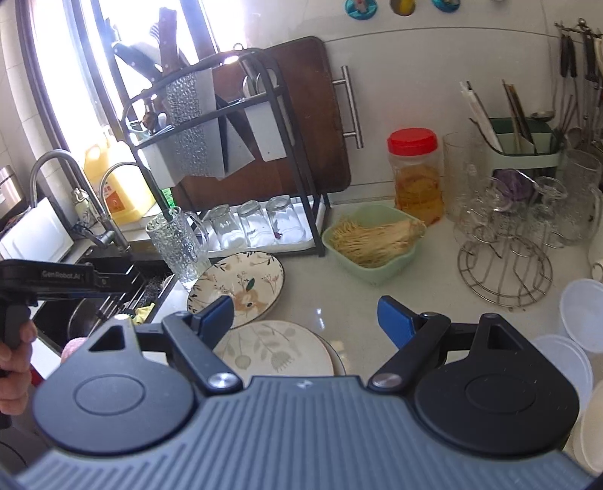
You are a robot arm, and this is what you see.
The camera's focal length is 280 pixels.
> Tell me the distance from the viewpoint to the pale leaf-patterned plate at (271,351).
Approximately 33.1 centimeters.
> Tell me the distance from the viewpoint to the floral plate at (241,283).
Approximately 48.4 centimeters.
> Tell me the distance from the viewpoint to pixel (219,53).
Approximately 32.0 centimeters.
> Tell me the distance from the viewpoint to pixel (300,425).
Approximately 4.2 centimeters.
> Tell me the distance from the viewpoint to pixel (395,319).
Approximately 10.7 centimeters.
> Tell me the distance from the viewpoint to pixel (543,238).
Approximately 30.4 centimeters.
